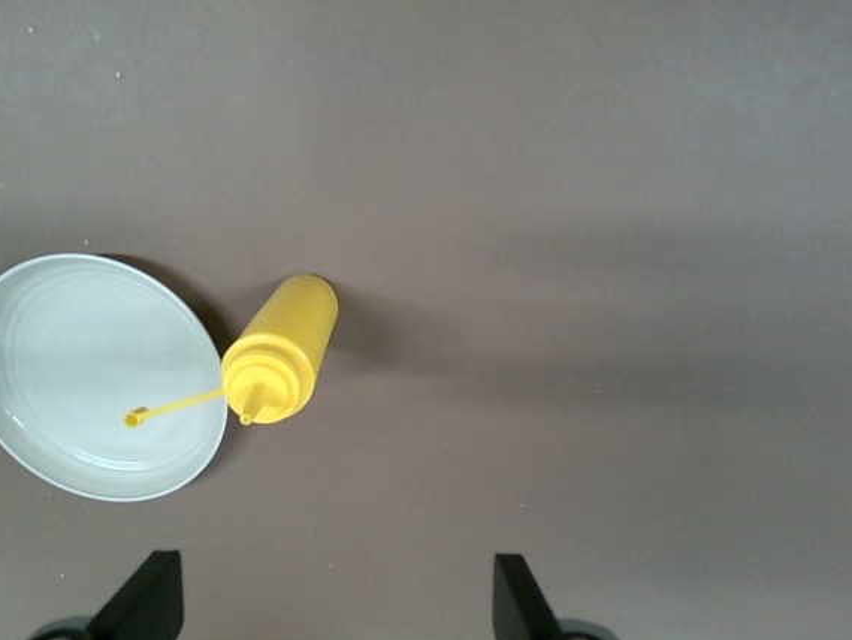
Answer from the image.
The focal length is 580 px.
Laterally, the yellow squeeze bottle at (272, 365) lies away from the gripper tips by 4.1 cm to the left.
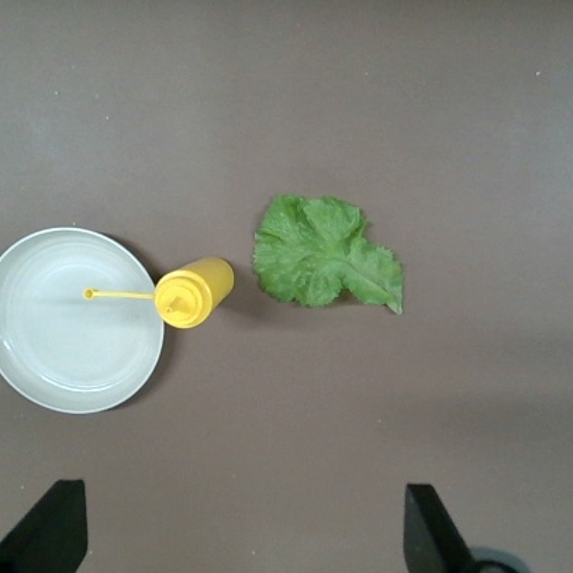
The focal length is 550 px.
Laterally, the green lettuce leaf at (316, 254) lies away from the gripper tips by 4.4 cm to the right.
